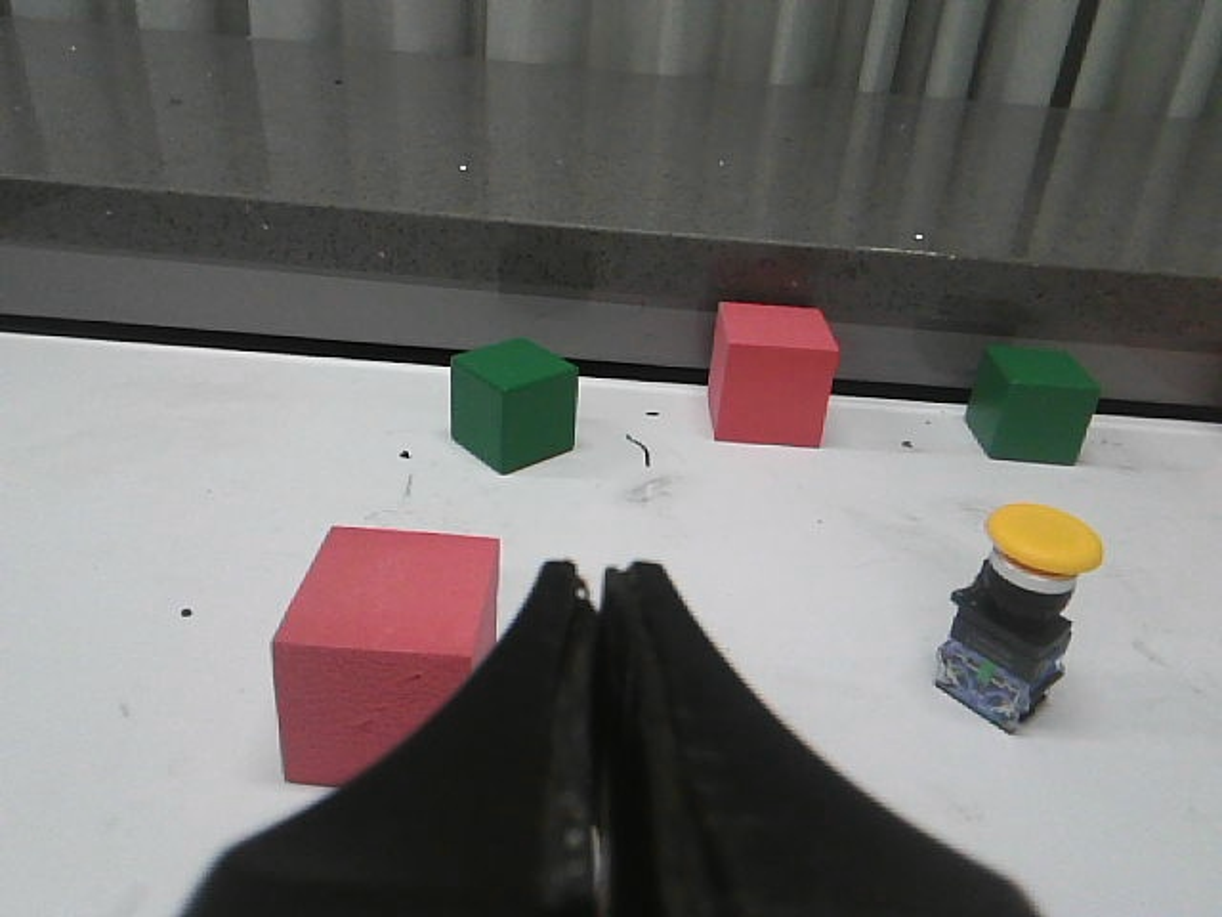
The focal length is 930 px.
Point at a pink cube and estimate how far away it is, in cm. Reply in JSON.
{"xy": [774, 352], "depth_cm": 49.7}
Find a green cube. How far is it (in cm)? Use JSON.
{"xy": [510, 386], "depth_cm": 45.6}
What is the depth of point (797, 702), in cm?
34.9
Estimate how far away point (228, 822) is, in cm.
28.6
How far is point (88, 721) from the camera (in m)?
0.316
